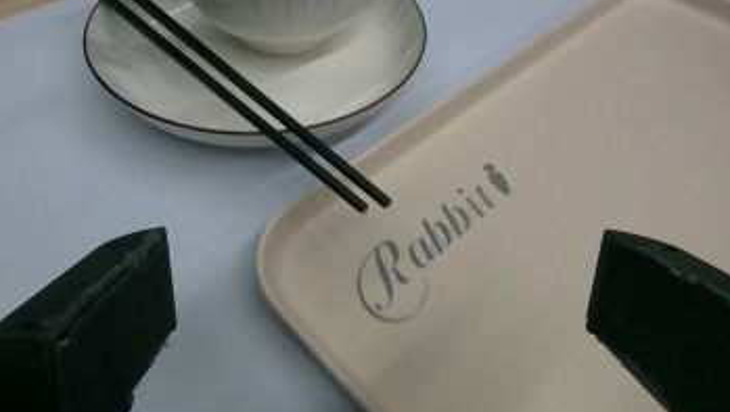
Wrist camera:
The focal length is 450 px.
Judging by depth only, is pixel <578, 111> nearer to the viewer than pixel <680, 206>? no
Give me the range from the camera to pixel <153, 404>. 153 millimeters
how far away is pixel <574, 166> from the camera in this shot 238 millimeters
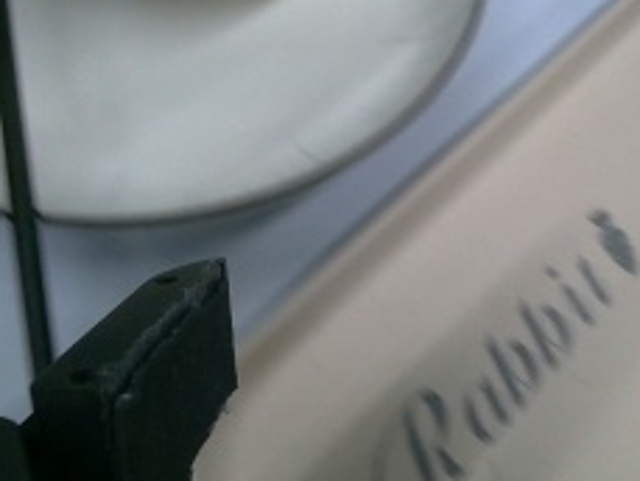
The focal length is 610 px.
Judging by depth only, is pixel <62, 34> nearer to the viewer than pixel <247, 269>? no
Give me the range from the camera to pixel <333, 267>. 150 millimeters
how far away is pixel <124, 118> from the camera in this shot 175 millimeters
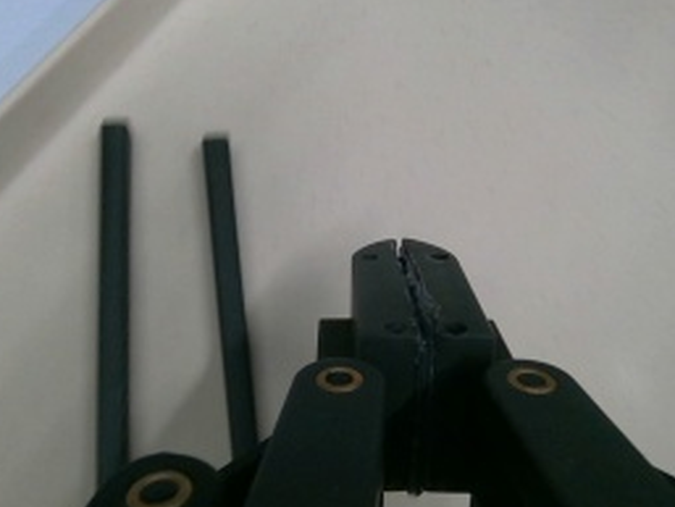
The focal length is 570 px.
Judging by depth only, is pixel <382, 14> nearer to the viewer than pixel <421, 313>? no
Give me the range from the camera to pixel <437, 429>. 77 millimeters
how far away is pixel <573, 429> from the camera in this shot 61 millimeters
